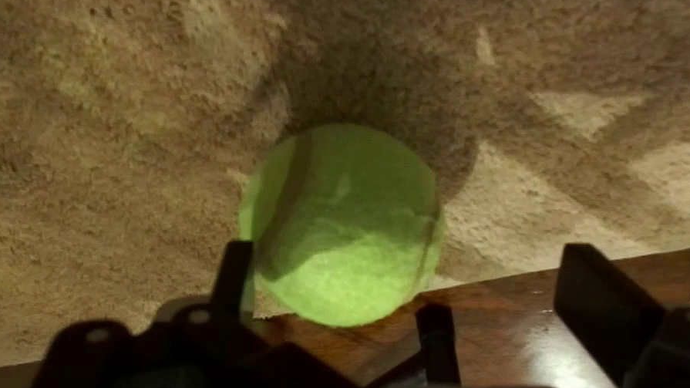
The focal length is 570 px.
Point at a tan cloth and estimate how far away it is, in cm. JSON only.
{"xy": [62, 70], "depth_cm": 18.1}
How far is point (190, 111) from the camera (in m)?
0.188
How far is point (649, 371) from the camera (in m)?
0.091
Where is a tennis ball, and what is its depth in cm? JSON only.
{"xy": [339, 213], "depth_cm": 15.0}
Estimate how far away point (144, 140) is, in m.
0.198
